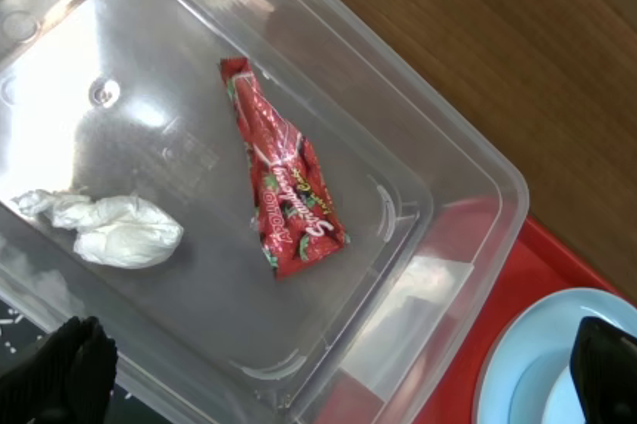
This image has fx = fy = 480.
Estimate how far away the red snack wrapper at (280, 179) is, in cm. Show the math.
True span: about 13.6 cm
Opposite edges: (233, 59), (313, 264)
Span in the image = sqrt((313 - 233)^2 + (264 - 59)^2) = 220 px
Depth = focal length * true span / span in the image = 480 * 13.6 / 220 = 29.7 cm
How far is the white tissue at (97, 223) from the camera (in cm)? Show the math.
True span: about 3.2 cm
Opposite edges: (95, 261), (99, 199)
Span in the image = sqrt((99 - 95)^2 + (261 - 199)^2) = 62 px
Depth = focal length * true span / span in the image = 480 * 3.2 / 62 = 24.8 cm
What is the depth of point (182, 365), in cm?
26.8
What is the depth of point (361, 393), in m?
0.248
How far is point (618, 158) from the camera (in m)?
0.413
